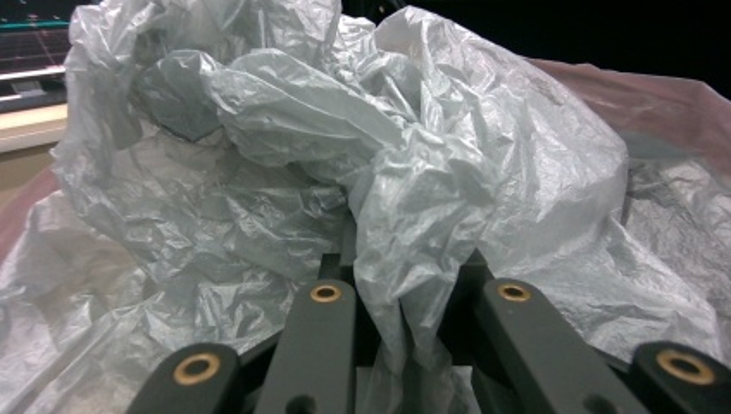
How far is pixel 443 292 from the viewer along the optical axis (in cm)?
8.0

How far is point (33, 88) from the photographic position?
1373 millimetres

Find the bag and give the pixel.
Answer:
[371, 156]

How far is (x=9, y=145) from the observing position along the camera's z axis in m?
1.113

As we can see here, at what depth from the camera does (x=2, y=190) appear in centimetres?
113.8

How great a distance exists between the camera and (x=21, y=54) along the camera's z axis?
133.1 cm
